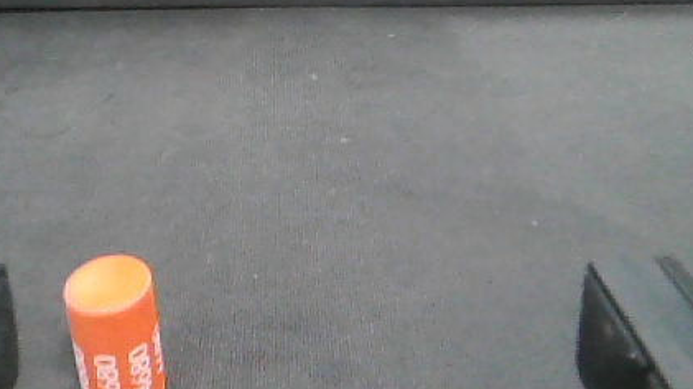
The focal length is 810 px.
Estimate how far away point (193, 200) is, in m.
0.62
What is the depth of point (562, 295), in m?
0.53
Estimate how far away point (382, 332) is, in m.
0.50
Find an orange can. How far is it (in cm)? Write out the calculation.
Pixel: (107, 295)
Endpoints: (73, 345), (159, 331)
Size in pixels = √((159 - 73)² + (345 - 331)²) = 87 px
Physical size ≈ 4.4 cm
Depth = focal length · physical size / size in pixels = 810 · 4.4 / 87 = 41.0 cm
